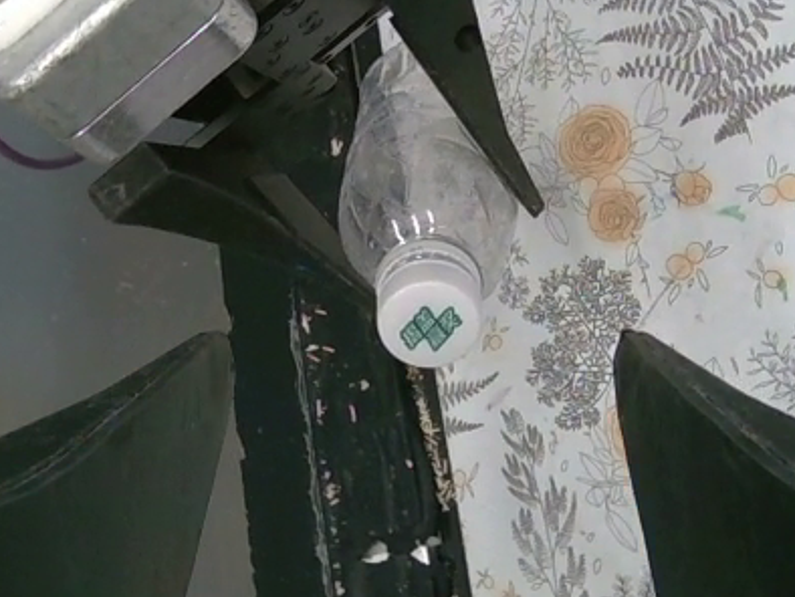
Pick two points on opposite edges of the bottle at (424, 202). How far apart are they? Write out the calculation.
Physical size: about 5.6 cm
Endpoints: (341, 237), (496, 173)
Size in pixels = sqrt((496 - 341)^2 + (237 - 173)^2) = 168 px
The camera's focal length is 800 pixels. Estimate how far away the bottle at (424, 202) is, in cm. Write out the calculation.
Distance from the camera = focal length * physical size / size in pixels = 800 * 5.6 / 168 = 26.7 cm
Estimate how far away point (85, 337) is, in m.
0.579
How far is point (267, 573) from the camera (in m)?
0.461
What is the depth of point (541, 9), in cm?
44.3
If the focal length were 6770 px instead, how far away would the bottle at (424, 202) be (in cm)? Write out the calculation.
Distance from the camera = focal length * physical size / size in pixels = 6770 * 5.6 / 168 = 225.7 cm
